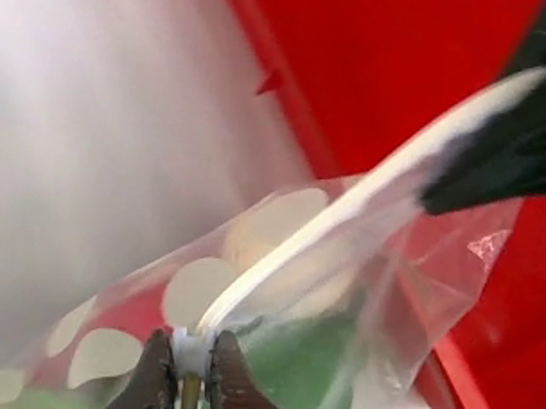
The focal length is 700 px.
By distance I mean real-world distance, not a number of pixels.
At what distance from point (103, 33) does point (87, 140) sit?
62 millimetres

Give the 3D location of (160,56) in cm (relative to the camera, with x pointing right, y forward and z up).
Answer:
(-6.4, 39.6, 8.2)

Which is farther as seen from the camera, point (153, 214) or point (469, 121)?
point (153, 214)

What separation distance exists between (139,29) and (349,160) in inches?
5.83

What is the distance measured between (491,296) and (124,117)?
233 millimetres

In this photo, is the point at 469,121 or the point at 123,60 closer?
the point at 469,121

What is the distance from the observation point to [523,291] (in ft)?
1.389

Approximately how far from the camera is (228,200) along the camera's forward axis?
0.391 m

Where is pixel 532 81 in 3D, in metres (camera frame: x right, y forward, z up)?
(0.068, 0.196, 0.032)

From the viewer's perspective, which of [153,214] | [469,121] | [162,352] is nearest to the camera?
[162,352]

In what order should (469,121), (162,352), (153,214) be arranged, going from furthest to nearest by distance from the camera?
(153,214) → (469,121) → (162,352)

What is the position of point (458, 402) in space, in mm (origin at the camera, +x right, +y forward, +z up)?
(85, 326, -92)

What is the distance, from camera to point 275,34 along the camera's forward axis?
337mm

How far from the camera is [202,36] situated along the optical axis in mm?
404

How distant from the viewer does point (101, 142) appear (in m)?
0.378

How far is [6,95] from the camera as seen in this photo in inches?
14.51

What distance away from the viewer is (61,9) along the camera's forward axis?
385 mm

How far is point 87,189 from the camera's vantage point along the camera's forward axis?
37.1 centimetres

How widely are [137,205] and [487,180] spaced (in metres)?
0.213

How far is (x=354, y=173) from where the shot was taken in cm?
33.4

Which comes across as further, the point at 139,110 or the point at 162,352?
the point at 139,110

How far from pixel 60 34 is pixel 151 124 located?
0.230 feet

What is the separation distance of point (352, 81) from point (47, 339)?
8.85 inches
